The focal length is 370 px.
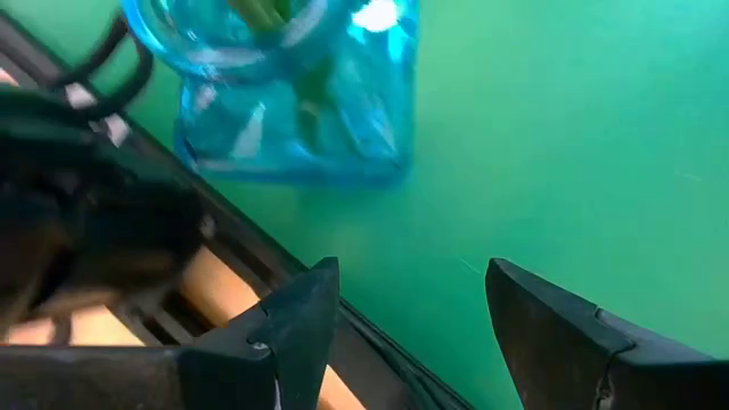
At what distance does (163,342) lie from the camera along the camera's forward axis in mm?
173

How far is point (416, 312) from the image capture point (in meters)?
0.180

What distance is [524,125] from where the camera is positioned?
0.598 ft

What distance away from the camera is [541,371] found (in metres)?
0.068

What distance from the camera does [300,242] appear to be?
18.7cm

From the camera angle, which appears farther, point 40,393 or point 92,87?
point 92,87

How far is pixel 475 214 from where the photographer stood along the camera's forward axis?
0.593 feet

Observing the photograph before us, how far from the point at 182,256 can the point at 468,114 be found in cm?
15.5

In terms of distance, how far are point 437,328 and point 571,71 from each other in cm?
14.4

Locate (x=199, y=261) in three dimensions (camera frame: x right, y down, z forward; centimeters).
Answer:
(-8.4, 2.6, 18.3)

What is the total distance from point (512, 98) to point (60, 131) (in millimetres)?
184

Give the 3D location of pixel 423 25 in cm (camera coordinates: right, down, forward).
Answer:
(2.9, -9.5, 19.0)

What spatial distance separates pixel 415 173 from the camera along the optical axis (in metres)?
0.185

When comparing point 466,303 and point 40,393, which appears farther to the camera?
point 466,303

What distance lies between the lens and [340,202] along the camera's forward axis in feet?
0.614

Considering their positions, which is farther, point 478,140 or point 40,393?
point 478,140

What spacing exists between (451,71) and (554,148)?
0.064 metres
